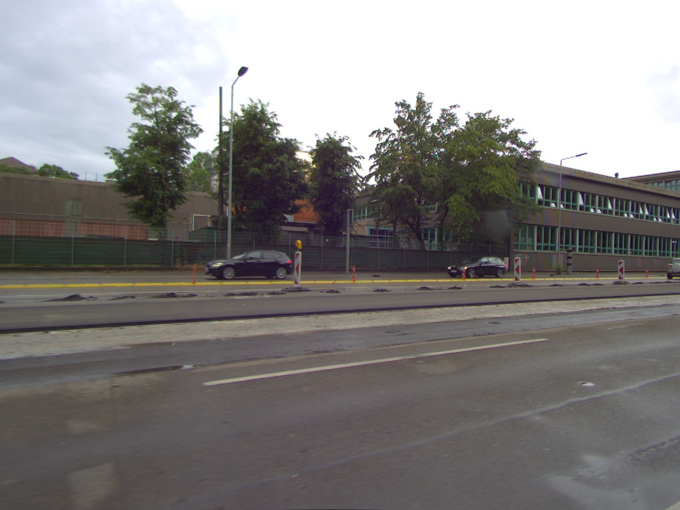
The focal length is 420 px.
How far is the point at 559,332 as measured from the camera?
8140 mm

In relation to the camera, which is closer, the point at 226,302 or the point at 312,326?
the point at 312,326

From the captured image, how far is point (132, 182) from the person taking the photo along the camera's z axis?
24.1 meters

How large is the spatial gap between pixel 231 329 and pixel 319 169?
23.6 metres

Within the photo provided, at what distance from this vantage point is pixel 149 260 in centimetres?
2411

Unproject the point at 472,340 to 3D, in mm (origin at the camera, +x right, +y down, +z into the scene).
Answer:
(2273, 1407, 7186)

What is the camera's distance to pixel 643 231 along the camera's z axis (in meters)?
53.3

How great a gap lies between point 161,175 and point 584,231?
45269mm

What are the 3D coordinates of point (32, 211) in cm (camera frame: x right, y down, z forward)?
(-2771, -372, 3744)

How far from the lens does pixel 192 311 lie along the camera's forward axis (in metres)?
8.87

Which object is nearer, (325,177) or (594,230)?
(325,177)

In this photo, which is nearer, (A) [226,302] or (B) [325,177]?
(A) [226,302]

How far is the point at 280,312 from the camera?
9305mm

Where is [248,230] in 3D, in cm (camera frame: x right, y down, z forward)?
(-584, -150, 2667)

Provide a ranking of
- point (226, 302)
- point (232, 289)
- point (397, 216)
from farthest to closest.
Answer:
1. point (397, 216)
2. point (232, 289)
3. point (226, 302)

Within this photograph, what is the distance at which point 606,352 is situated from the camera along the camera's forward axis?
21.8 feet

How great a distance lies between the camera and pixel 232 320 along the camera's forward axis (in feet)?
27.6

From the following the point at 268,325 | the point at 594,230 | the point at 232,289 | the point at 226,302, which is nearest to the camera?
the point at 268,325

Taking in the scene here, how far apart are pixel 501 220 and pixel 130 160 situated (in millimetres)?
29056

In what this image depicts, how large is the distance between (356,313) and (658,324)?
688 centimetres

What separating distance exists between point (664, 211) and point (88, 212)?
229ft

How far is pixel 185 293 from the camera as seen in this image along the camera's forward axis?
12.2 metres

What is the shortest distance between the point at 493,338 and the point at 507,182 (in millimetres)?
27592
